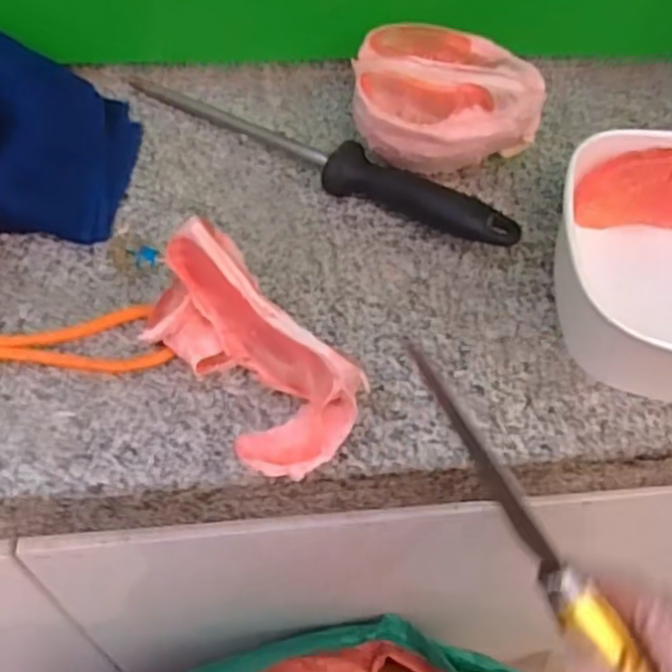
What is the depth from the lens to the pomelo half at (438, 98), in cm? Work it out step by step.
Opposite edges: (353, 98), (546, 98)
True size across the view ≈ 12.5 cm
Size in pixels = 546 - 353 = 193 px
Focal length ≈ 690 px
Distance from the camera = focal length × true size / size in pixels = 690 × 12.5 / 193 = 44.7 cm
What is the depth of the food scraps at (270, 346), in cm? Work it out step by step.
Opposite edges: (164, 255), (347, 438)
True size across the view ≈ 12.1 cm
Size in pixels = √((347 - 164)² + (438 - 255)²) = 259 px
Distance from the camera = focal length × true size / size in pixels = 690 × 12.1 / 259 = 32.2 cm
